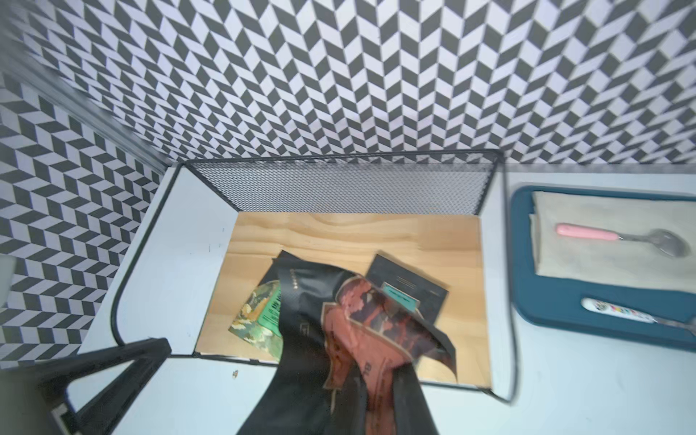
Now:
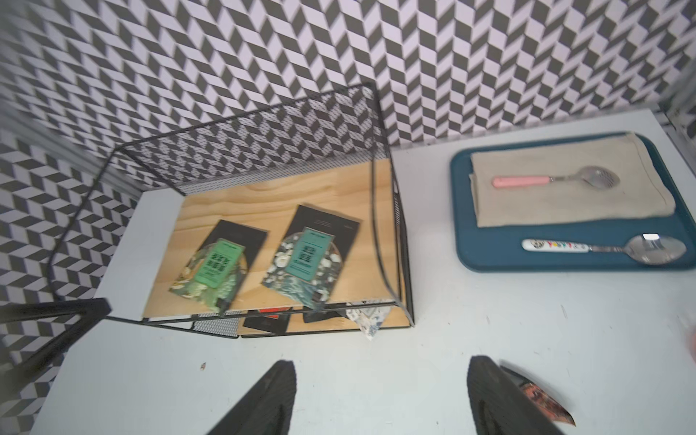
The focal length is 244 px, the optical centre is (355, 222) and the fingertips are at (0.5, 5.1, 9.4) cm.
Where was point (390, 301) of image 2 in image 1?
[483, 388]
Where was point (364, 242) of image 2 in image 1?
[453, 315]
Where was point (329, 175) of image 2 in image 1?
[408, 221]
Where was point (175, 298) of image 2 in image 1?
[235, 339]
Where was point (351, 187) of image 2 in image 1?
[435, 242]
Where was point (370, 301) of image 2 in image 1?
[462, 384]
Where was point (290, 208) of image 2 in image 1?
[365, 254]
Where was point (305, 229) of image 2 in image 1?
[384, 285]
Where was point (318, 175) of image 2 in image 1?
[396, 219]
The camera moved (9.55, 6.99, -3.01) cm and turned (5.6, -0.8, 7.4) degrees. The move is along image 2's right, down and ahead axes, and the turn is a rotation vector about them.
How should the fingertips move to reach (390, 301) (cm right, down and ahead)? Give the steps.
Match in image 1: (483, 388)
Lens distortion: small
With the camera's turn undone = (483, 388) rotated by (-5.6, 0.8, -7.4) degrees = (521, 407)
Parallax in x = 521 - 390 = 131 px
Pixels from centre = 521 - 355 = 166 px
Depth = (focal length * move right - pixels from centre * move ahead) / parallax = (244 * 9.55 - 166 * (-3.01)) / 131 = (2330.2 - (-499.66)) / 131 = 2829.86 / 131 = 21.6 cm
Right of the camera ≈ 3.1 cm
Down from the camera ≈ 6.5 cm
From the fingertips = (right, down, depth) - fingertips = (3.1, 6.5, 21.6) - (0.5, 5.1, 9.4) = (2.6, 1.4, 12.2) cm
Would closing now pinch that exact spot? no
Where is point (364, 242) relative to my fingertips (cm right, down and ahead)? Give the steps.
Match in image 1: (453, 315)
Lens distortion: small
With the camera's turn undone = (453, 315) rotated by (-5.6, 0.8, -7.4) degrees = (474, 330)
Parallax in x = 474 - 364 = 110 px
Pixels from centre = 474 - 355 = 119 px
Depth = (focal length * move right - pixels from centre * move ahead) / parallax = (244 * 9.55 - 119 * (-3.01)) / 110 = (2330.2 - (-358.19)) / 110 = 2688.39 / 110 = 24.4 cm
Right of the camera = (x - centre x) * depth / focal length = (364 - 355) * 24.4 / 244 = 0.9 cm
Down from the camera = (y - centre y) * depth / focal length = (242 - 222) * 24.4 / 244 = 2.0 cm
From the fingertips = (right, down, depth) - fingertips = (0.9, 2.0, 24.4) - (0.5, 5.1, 9.4) = (0.4, -3.1, 15.0) cm
Would closing now pinch that exact spot? no
